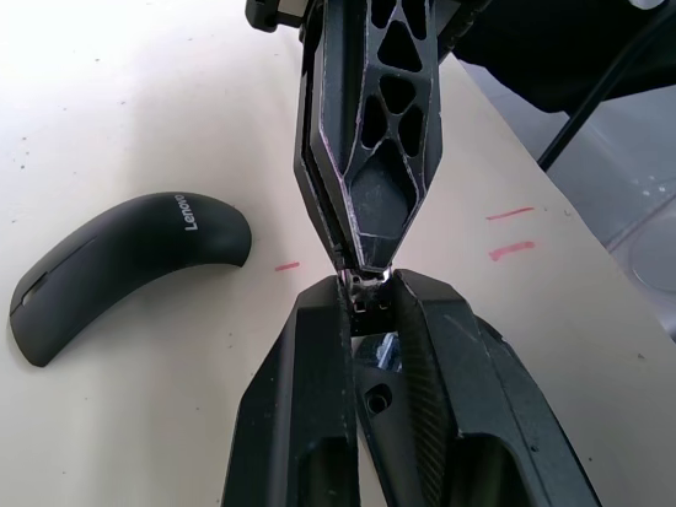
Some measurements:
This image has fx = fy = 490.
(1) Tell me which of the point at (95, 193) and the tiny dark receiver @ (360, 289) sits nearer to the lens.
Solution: The nearer one is the tiny dark receiver @ (360, 289).
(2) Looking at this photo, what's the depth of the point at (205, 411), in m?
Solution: Approximately 0.190 m.
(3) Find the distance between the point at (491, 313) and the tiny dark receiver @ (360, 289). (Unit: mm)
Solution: Somewhere around 121 mm.
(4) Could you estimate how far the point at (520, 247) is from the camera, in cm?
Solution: Depth: 22.1 cm.
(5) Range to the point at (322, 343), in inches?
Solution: 2.9 in from the camera.
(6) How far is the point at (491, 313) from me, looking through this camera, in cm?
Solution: About 20.2 cm.
